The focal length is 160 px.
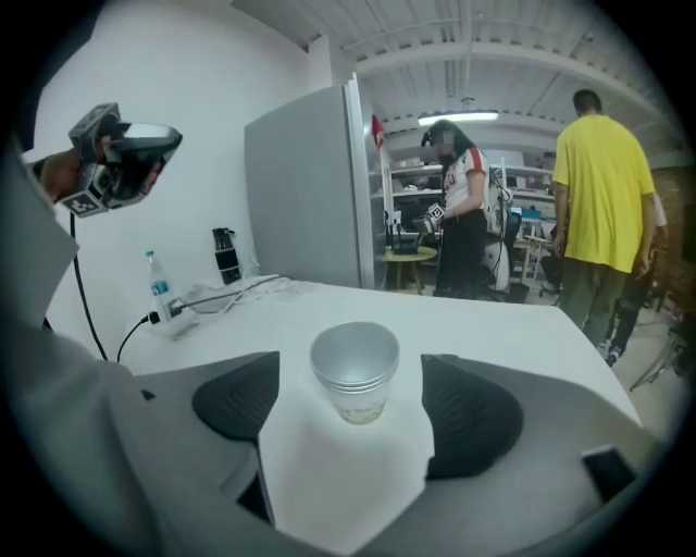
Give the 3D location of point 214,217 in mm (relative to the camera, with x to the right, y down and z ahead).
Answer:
(-612, -269, 603)

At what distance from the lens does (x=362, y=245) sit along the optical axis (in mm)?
532

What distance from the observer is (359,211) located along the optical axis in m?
0.511

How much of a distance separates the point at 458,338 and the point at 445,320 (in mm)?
62

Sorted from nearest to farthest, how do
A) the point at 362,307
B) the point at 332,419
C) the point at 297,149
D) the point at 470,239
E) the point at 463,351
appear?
the point at 332,419 → the point at 463,351 → the point at 362,307 → the point at 297,149 → the point at 470,239

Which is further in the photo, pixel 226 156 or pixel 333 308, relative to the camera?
pixel 226 156

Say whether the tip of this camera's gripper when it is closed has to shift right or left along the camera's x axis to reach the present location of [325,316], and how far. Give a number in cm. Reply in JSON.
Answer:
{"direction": "left", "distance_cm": 5.0}

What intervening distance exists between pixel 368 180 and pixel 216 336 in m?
0.603

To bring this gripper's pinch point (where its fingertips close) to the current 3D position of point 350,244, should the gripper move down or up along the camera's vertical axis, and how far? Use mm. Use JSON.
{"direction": "up", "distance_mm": 163}

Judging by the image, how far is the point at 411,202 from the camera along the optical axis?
9.580 ft

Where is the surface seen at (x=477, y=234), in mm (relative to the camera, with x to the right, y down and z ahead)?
(749, -240, 794)

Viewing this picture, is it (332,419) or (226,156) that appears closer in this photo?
(332,419)

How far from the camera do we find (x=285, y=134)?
499mm

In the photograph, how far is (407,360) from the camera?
252mm

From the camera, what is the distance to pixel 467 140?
675 mm

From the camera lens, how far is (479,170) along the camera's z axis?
0.655m

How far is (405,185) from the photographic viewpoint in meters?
2.861

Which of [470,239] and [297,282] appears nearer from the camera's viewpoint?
[297,282]

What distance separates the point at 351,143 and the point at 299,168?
0.212 metres

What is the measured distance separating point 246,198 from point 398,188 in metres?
2.901

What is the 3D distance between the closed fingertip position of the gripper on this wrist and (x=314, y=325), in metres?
0.272

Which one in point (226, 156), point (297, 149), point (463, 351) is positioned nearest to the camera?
point (463, 351)

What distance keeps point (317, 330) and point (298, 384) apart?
0.136 m

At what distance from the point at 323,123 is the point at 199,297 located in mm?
745

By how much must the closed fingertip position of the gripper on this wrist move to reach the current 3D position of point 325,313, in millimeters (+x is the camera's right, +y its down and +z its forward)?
(-52, 44, 301)

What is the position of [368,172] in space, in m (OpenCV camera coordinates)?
(0.060, -0.321, 0.458)

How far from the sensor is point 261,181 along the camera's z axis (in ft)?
1.946
